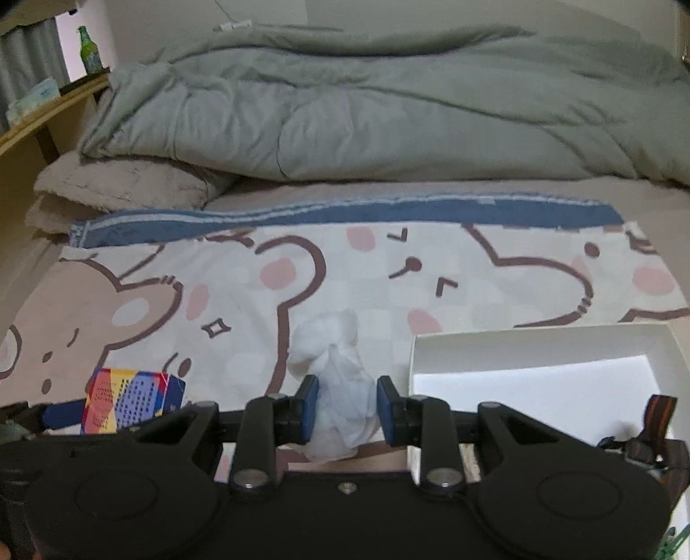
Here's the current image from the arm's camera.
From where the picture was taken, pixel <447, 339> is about 24 cm away.
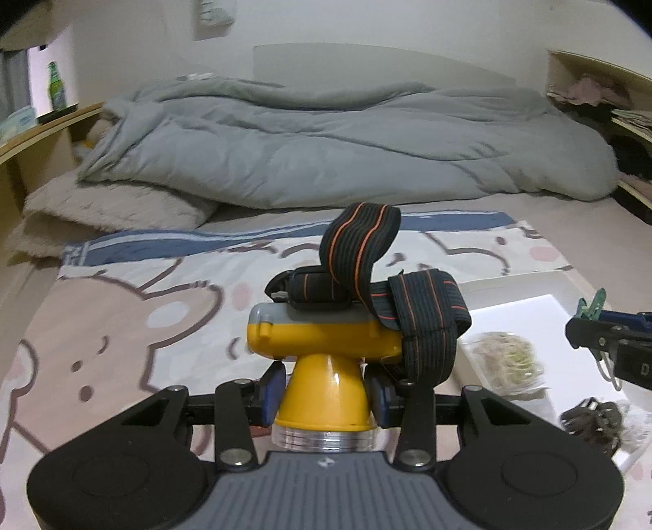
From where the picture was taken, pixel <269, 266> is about 46 cm away.
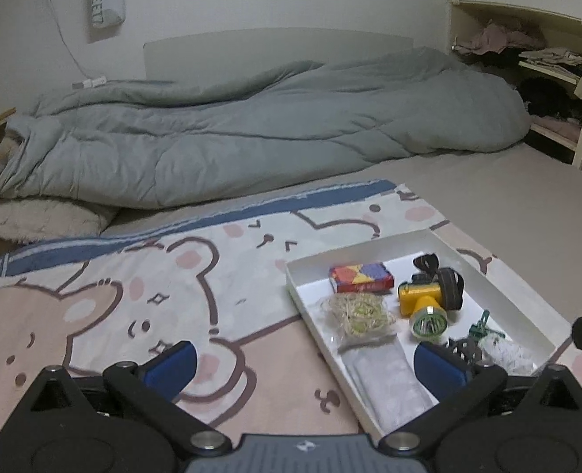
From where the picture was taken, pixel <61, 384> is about 7 cm away.
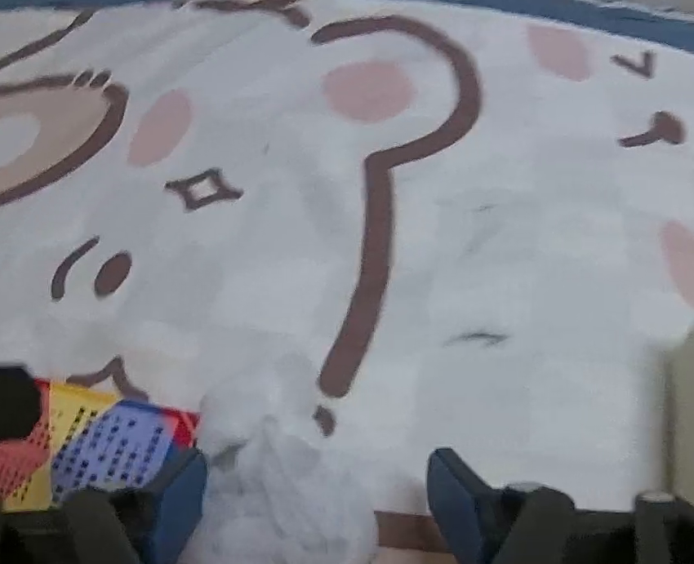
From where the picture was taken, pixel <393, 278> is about 23 cm away.
